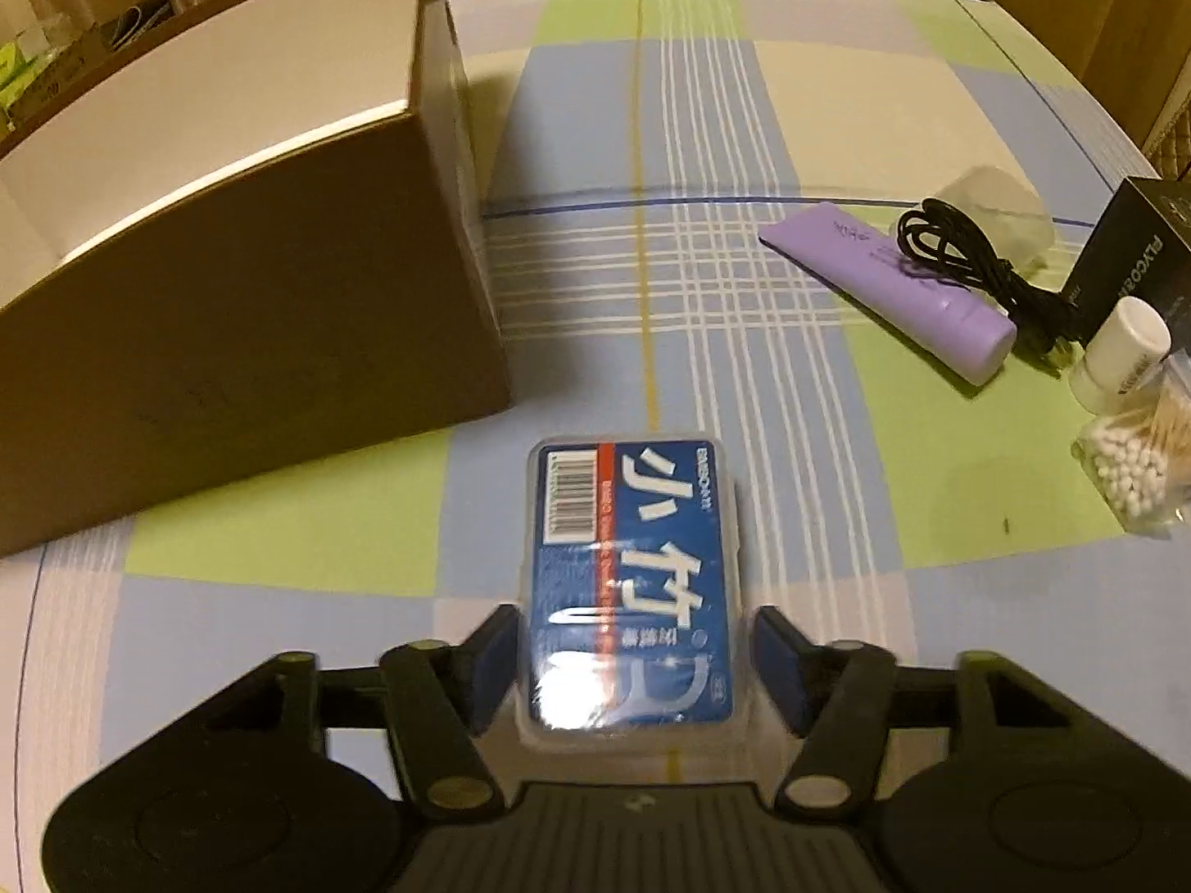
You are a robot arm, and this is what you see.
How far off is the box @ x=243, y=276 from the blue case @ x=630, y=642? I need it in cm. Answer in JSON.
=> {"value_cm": 12.8}
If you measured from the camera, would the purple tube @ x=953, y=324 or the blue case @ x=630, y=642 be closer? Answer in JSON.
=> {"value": "blue case"}
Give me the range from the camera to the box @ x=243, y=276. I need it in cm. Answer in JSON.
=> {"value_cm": 11.9}
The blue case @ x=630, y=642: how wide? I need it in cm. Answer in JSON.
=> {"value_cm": 4.9}
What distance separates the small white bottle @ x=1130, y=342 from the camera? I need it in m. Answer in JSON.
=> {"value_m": 0.163}
